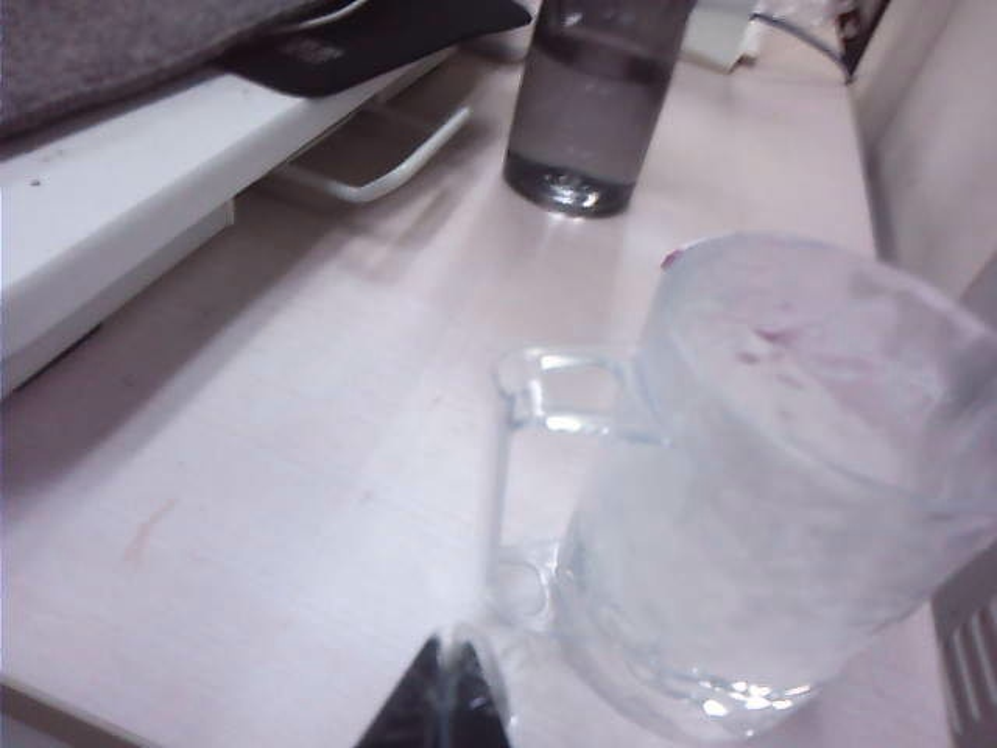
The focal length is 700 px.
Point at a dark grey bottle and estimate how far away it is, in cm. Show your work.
Location: (603, 55)
Edge pixels: (523, 72), (657, 115)
Span in pixels = √((657 − 523)² + (115 − 72)²) = 141 px
Physical span ≈ 6.6 cm
Distance from the camera = focal length × physical span / span in pixels = 700 × 6.6 / 141 = 32.8 cm
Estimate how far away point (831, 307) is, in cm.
15.1
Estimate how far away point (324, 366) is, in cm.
24.3
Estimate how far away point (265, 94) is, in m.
0.252
